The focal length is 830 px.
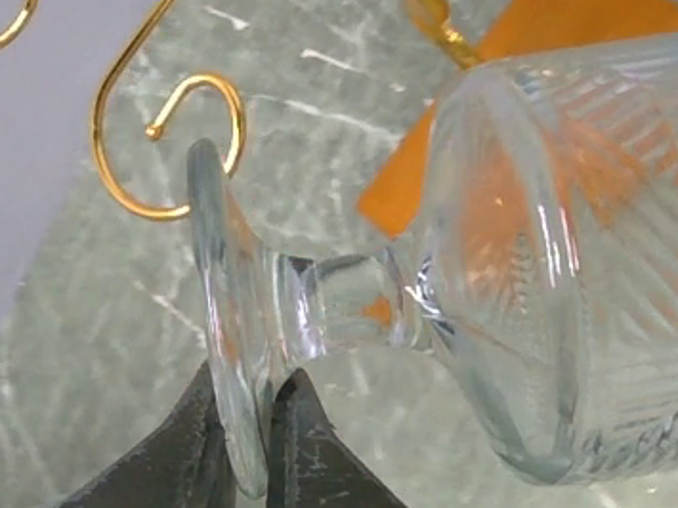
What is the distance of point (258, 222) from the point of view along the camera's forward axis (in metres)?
0.616

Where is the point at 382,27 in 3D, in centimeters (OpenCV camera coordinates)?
(3.0, -16.2, 60.2)

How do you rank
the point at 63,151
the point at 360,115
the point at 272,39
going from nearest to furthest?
the point at 360,115 → the point at 272,39 → the point at 63,151

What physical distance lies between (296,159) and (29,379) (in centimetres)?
30.3

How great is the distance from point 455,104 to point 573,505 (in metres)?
0.409

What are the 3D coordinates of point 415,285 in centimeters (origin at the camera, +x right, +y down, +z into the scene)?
(1.1, 0.5, 12.6)

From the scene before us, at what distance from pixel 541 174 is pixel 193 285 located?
1.787ft

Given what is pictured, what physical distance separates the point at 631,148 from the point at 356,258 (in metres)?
0.044

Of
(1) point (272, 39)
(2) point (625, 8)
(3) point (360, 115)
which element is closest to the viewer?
(2) point (625, 8)

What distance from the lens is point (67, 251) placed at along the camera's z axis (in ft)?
2.290

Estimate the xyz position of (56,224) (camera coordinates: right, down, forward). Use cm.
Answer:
(-24.8, -2.6, 71.0)

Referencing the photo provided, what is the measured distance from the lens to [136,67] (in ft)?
2.308

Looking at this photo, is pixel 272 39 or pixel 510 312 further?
pixel 272 39

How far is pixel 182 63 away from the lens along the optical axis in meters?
0.680

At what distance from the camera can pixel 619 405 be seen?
106 millimetres

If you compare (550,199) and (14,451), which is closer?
(550,199)

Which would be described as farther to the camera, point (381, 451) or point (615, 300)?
point (381, 451)

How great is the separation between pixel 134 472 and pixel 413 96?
1.680 feet

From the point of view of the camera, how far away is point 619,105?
0.109 metres

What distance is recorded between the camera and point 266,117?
0.631m

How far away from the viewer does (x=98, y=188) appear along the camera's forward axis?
69.7cm

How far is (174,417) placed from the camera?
10.9 centimetres
